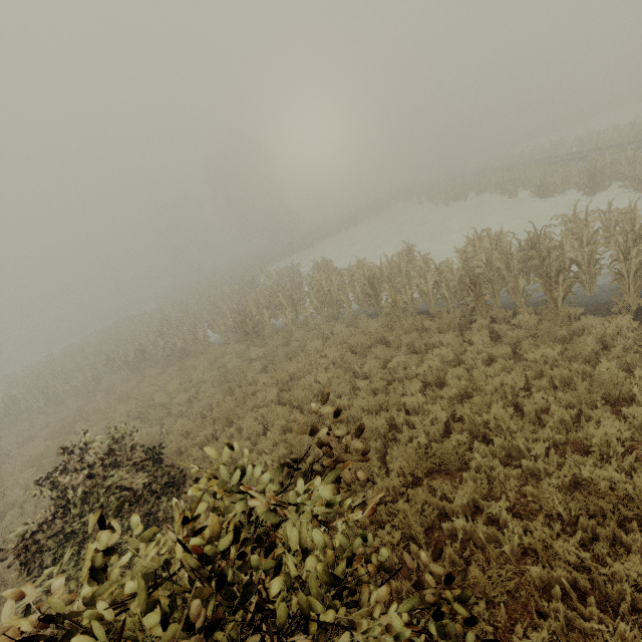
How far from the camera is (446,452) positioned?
568cm

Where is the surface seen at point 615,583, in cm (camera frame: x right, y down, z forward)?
(316, 281, 344)

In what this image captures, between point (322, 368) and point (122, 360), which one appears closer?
point (322, 368)

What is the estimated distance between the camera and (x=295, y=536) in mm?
1990

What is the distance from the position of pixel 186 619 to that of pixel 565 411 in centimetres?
594

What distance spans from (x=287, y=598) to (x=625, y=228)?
9582mm

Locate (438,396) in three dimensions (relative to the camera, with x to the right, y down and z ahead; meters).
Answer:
(2.56, 1.64, 6.97)

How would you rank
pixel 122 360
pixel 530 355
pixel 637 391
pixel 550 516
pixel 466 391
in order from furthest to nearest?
pixel 122 360 > pixel 466 391 > pixel 530 355 > pixel 637 391 > pixel 550 516

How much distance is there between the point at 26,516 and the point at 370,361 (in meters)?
10.4

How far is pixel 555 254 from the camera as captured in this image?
826cm

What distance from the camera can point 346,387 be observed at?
8.38m

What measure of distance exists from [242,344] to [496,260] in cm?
1110

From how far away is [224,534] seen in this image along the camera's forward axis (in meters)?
2.88

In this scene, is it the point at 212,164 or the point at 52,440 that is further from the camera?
the point at 212,164

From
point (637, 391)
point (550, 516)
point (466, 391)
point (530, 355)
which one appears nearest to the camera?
point (550, 516)

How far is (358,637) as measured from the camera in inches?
79.6

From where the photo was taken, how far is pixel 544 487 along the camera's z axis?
4.26m

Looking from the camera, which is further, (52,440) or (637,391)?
(52,440)

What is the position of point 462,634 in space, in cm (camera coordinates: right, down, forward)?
(112, 247, 253)

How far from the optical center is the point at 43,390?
765 inches
